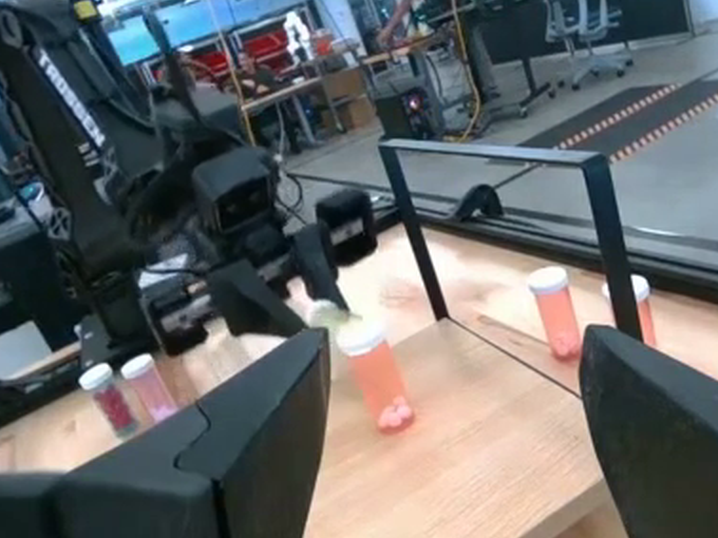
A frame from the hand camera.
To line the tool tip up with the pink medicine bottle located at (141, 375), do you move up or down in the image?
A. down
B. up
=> A.
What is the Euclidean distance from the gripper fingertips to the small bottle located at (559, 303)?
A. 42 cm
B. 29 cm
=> B.
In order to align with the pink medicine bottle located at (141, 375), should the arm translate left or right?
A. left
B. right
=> A.
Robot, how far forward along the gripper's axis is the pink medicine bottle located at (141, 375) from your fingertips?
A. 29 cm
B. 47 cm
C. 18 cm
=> A.
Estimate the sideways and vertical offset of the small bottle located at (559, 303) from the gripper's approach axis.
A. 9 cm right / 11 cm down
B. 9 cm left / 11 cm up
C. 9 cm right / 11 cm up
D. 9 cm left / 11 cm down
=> A.
